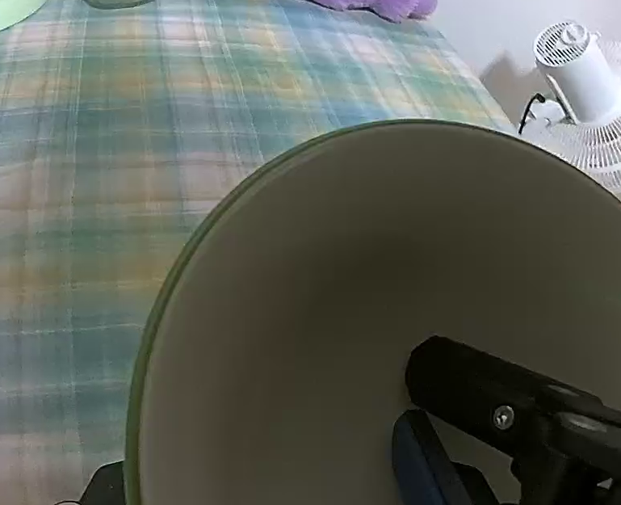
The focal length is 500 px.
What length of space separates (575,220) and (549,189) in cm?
1.0

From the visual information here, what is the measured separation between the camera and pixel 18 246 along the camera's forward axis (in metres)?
0.242

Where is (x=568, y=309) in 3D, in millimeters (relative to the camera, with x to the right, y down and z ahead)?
(66, 14, 115)

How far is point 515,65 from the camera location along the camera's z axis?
0.813 meters

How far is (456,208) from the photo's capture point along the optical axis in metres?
0.111

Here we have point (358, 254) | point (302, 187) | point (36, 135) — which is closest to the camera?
point (302, 187)

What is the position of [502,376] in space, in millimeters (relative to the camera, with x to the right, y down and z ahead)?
(41, 26, 98)

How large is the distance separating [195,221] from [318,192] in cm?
21.0

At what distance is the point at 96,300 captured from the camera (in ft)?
0.787

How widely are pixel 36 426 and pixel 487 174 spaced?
0.687 feet

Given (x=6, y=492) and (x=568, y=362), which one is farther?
(x=6, y=492)

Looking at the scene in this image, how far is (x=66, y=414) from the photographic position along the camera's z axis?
0.658 ft

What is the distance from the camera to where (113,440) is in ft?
0.662

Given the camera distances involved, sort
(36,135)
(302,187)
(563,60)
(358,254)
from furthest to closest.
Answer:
(563,60), (36,135), (358,254), (302,187)

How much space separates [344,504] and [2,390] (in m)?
0.179

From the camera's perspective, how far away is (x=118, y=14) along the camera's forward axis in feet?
1.336

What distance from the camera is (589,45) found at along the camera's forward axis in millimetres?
571

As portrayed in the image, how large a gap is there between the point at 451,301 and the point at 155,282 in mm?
180

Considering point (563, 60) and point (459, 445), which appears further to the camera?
point (563, 60)

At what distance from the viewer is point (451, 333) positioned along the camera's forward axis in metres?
0.124

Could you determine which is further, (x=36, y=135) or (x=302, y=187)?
(x=36, y=135)

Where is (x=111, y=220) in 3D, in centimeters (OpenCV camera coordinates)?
(-11.5, -1.9, 27.1)

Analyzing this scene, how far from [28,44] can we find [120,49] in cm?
8.5
